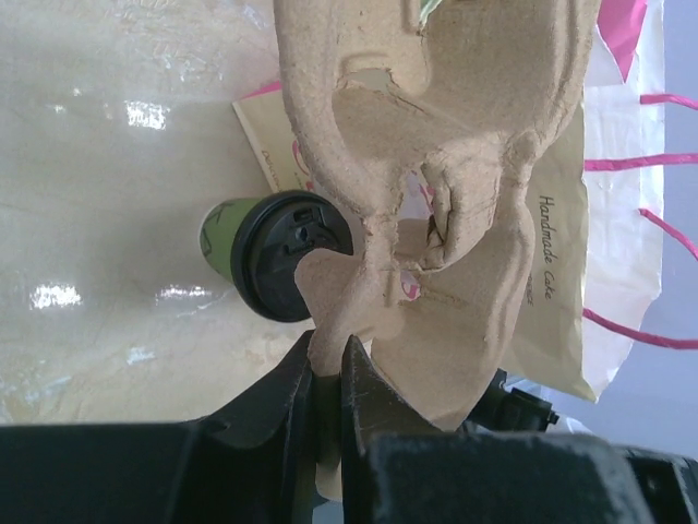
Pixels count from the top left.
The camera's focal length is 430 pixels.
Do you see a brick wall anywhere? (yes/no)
no
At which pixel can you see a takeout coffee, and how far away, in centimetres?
(286, 253), 27.0cm
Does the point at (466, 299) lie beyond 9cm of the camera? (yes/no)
yes
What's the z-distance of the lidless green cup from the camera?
not in frame
